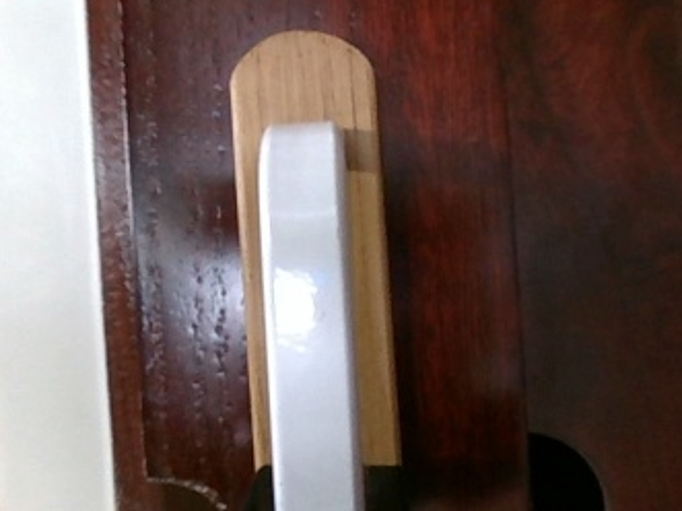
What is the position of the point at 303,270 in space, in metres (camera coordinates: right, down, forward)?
(-0.006, 0.003, 0.140)

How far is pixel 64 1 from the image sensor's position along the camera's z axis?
0.189 meters

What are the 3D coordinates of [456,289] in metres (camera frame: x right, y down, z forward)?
(0.025, 0.007, 0.172)

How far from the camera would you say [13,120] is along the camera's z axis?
192 mm

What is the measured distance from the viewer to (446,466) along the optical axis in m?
0.173

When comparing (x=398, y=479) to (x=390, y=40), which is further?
(x=390, y=40)

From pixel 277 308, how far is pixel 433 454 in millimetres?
57

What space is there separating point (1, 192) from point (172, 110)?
4.8 centimetres

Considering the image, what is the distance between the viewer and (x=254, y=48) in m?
0.169

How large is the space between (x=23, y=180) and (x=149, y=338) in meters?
0.049

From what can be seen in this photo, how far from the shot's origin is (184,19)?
18.0cm

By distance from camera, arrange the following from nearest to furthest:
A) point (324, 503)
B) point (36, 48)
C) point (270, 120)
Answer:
point (324, 503), point (270, 120), point (36, 48)

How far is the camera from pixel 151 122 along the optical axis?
0.597 feet

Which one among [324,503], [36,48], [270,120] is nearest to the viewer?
[324,503]

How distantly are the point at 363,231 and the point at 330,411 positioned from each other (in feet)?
0.118

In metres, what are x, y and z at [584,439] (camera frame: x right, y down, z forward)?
(0.057, 0.043, 0.187)

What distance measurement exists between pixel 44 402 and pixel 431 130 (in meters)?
0.112

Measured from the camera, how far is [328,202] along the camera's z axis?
0.460 feet

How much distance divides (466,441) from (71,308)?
98mm

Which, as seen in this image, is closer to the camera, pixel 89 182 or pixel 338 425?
pixel 338 425

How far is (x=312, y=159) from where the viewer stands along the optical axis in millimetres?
141

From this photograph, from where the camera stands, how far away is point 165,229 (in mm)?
183
